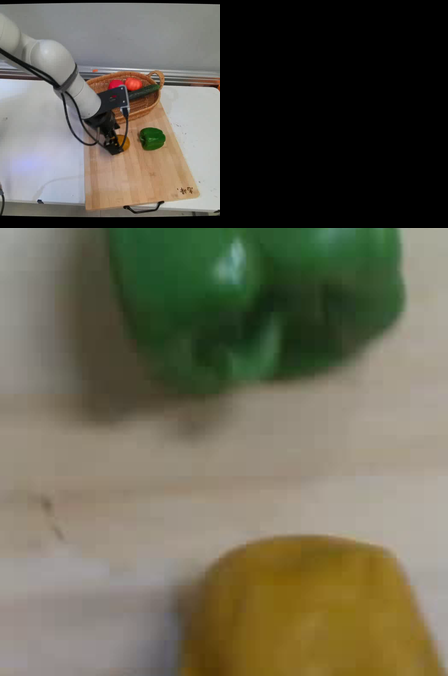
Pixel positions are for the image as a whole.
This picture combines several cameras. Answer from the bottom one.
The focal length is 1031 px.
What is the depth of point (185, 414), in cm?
27.2
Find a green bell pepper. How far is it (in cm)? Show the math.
Pixel: (250, 247)
Edge pixels: (108, 262), (398, 231)
Size in pixels = √((398 − 108)² + (262 − 231)²) = 292 px
Actual size ≈ 6.1 cm
Depth = focal length × actual size / size in pixels = 1031 × 6.1 / 292 = 21.5 cm
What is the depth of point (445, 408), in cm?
26.7
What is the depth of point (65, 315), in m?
0.279
